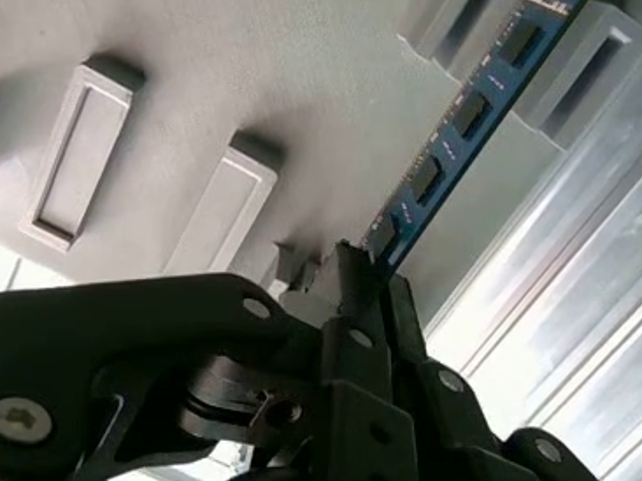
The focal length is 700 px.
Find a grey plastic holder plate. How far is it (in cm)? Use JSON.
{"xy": [100, 90], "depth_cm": 19.8}
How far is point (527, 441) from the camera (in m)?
0.124
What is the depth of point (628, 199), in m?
0.227
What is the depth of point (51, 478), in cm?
7.3
